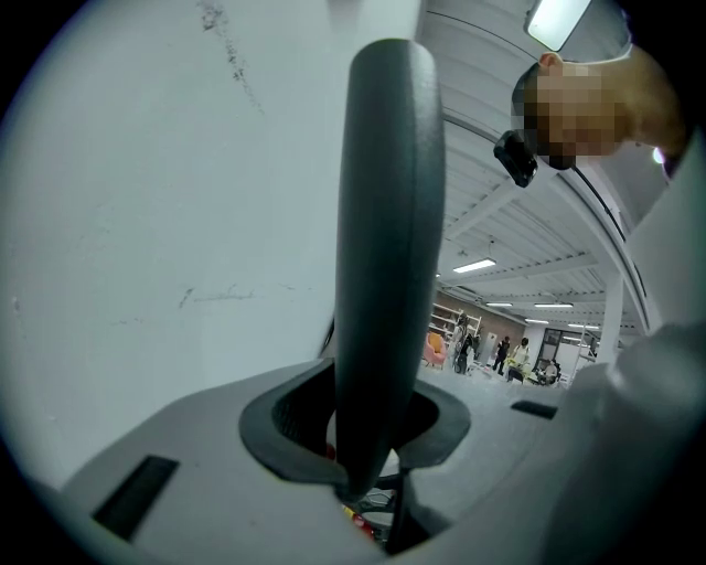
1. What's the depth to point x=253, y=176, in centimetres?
11.4 cm
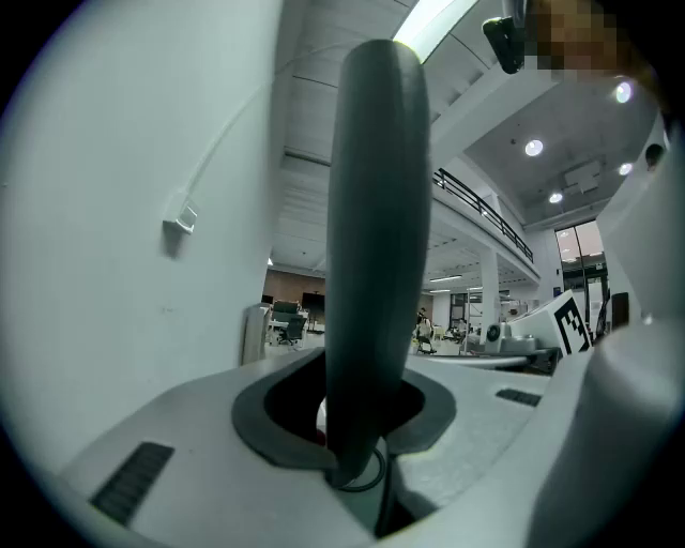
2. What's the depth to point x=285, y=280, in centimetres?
551.3 cm
